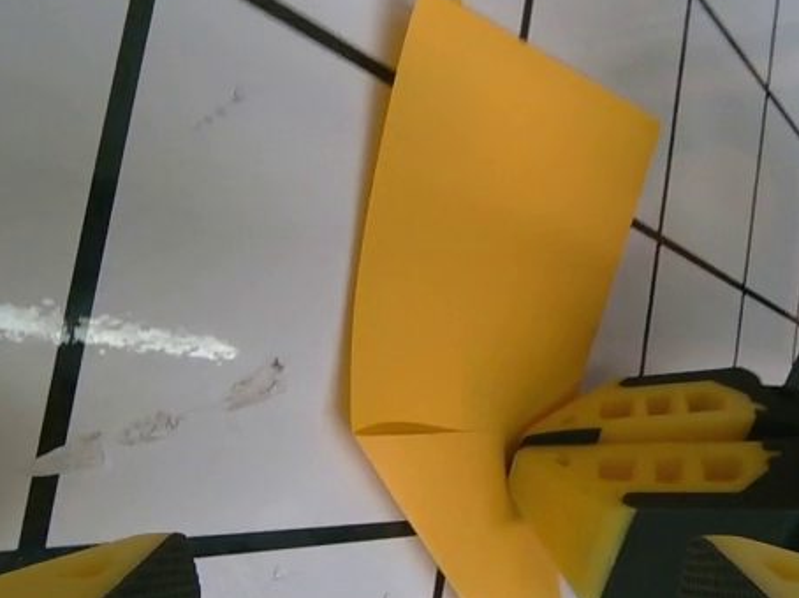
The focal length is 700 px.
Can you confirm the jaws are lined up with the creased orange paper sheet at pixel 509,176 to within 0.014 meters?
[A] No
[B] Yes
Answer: A
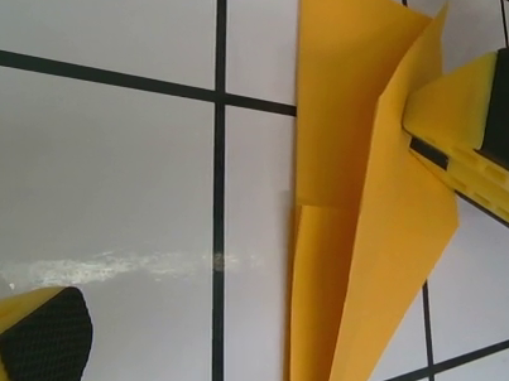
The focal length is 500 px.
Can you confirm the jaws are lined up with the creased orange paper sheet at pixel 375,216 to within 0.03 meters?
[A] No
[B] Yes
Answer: A
